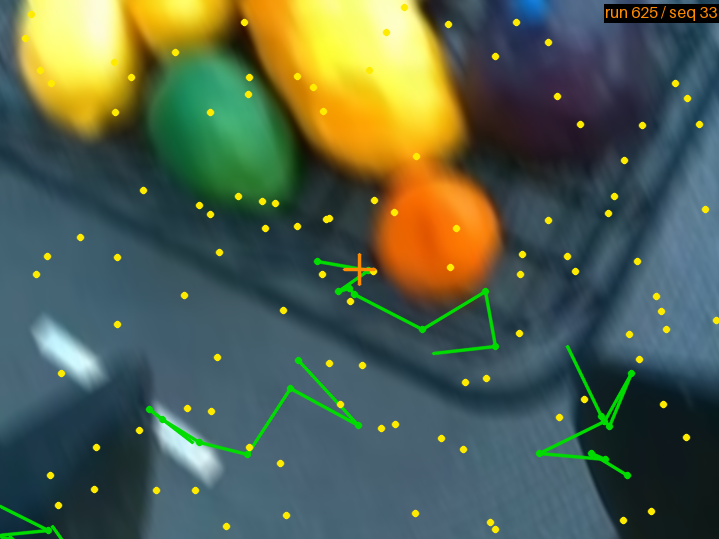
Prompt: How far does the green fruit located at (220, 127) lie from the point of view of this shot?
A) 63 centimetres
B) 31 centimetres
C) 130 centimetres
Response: B

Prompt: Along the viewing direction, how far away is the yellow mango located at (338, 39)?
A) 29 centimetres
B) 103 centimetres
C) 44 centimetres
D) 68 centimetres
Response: A

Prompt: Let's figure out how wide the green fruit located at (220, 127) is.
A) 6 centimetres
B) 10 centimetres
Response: A

